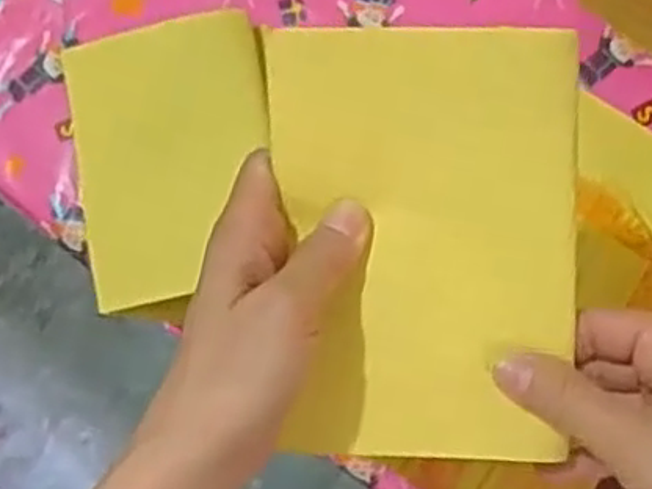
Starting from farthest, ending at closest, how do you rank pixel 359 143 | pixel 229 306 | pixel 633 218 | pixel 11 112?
pixel 11 112
pixel 633 218
pixel 359 143
pixel 229 306

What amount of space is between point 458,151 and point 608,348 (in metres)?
0.093

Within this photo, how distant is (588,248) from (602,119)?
0.071 m

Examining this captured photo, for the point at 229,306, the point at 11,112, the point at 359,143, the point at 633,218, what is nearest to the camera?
the point at 229,306

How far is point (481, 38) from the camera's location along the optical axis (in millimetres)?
336

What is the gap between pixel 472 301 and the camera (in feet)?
1.151

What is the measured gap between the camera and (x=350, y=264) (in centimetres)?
35.1

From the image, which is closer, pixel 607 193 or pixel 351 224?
pixel 351 224

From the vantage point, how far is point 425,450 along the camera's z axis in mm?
352

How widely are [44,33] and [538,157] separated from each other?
44.8 cm

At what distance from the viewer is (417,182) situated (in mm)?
353

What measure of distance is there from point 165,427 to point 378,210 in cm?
11.1

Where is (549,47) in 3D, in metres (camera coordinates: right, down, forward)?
(0.080, -0.071, 0.331)

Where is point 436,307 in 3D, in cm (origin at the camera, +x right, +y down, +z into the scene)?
(4.2, 2.4, 35.4)

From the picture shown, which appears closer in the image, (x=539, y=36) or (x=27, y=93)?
(x=539, y=36)

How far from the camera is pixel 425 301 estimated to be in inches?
13.95

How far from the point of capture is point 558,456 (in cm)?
34.7

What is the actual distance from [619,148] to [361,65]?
212mm

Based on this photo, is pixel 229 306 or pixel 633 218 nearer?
pixel 229 306

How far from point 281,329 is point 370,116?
91 mm

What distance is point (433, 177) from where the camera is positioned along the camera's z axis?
0.351m

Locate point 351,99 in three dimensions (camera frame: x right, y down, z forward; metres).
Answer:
(0.010, -0.054, 0.352)

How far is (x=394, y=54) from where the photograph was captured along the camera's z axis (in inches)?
13.55
